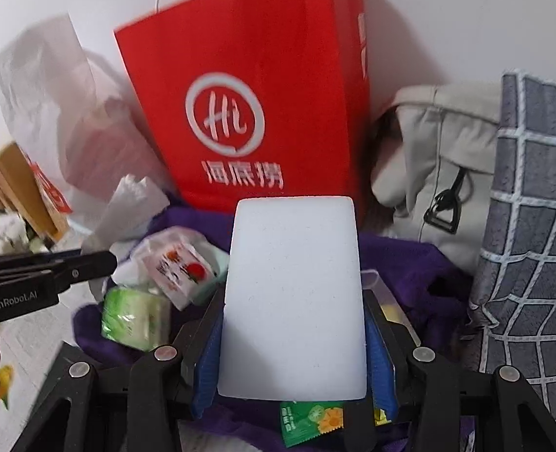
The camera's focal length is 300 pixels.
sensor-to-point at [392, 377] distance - 68 millimeters.
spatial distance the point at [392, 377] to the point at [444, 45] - 318 millimeters.
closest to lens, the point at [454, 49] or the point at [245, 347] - The point at [245, 347].
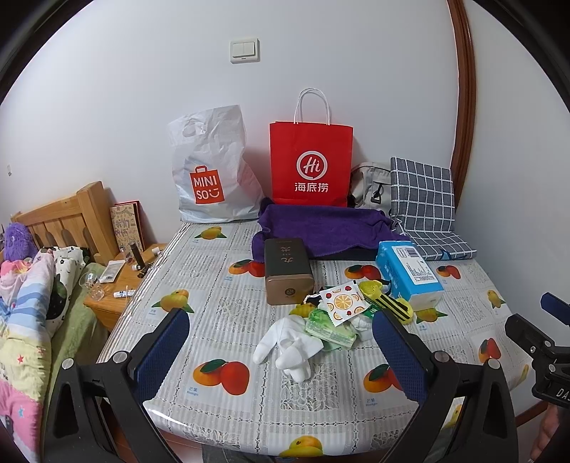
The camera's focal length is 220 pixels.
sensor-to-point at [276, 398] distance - 241 millimeters.
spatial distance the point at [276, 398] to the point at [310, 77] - 768 millimeters.
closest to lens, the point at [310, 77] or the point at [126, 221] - The point at [310, 77].
